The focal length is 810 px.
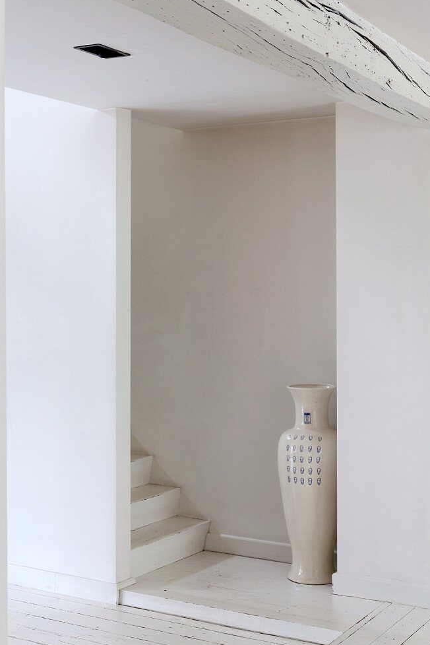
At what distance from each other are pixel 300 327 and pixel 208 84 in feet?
5.59

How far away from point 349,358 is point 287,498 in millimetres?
868

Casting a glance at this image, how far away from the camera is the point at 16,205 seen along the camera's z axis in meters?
4.69

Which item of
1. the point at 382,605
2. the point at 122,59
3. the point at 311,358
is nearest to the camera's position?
the point at 122,59

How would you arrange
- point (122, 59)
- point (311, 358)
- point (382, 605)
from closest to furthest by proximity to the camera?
1. point (122, 59)
2. point (382, 605)
3. point (311, 358)

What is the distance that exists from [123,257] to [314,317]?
1.25 metres

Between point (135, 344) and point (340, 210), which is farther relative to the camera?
point (135, 344)

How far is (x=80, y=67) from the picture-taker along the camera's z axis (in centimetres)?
347

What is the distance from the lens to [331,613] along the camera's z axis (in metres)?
4.00

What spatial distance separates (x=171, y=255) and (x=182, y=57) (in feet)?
7.18

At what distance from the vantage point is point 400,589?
415cm

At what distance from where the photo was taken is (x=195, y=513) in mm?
5320

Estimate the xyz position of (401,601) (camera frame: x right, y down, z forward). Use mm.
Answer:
(943, 1412, 4146)

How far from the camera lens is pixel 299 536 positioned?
449 centimetres

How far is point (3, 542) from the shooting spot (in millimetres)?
1179

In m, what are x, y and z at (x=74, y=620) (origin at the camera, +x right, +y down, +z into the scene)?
(-0.71, 1.50, 4.09)

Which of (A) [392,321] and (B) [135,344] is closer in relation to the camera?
(A) [392,321]

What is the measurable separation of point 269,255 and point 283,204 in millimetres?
321

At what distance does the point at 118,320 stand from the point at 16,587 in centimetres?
165

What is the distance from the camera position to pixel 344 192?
4308mm

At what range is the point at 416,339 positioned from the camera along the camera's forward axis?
4.15 metres

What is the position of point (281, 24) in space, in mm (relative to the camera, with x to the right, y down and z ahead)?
(187, -829, 2268)

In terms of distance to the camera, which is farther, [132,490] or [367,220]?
[132,490]
